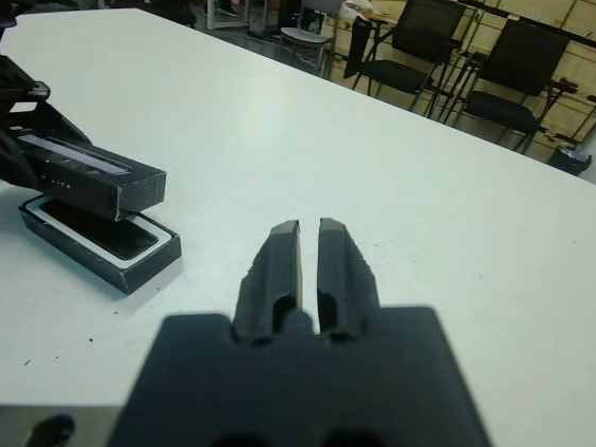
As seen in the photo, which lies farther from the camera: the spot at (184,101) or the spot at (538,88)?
spot at (538,88)
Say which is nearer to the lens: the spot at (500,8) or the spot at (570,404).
spot at (570,404)
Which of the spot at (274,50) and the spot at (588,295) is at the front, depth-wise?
spot at (588,295)
